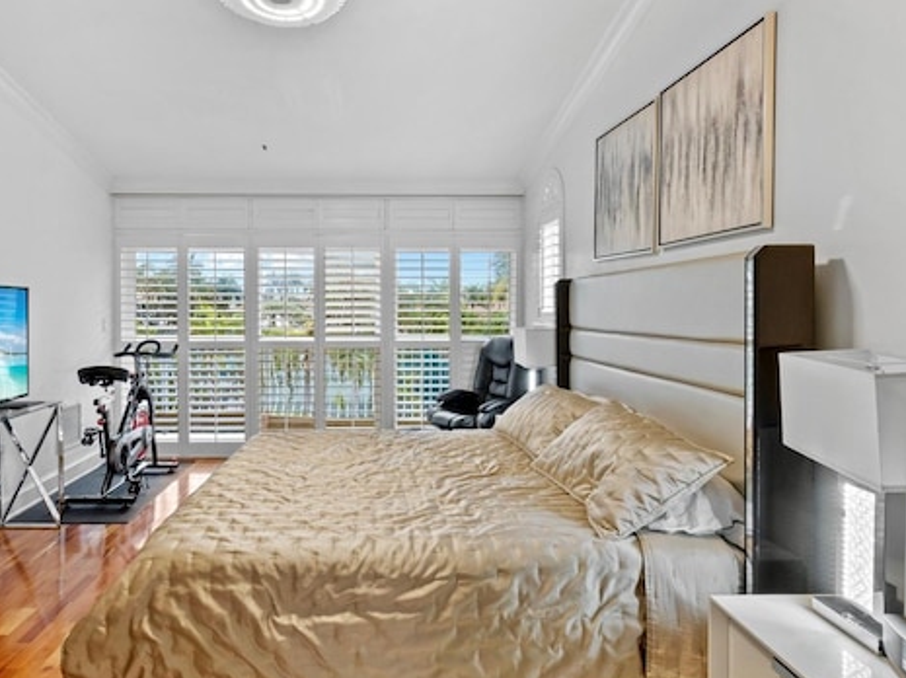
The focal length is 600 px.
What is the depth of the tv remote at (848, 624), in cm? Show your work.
Endpoints: (812, 596), (882, 643)
Physical size ≈ 18.6 cm
Size in the image = √((882 - 812)² + (643 - 596)²) = 84 px
Distance = focal length × physical size / size in the image = 600 × 18.6 / 84 = 132.9 cm
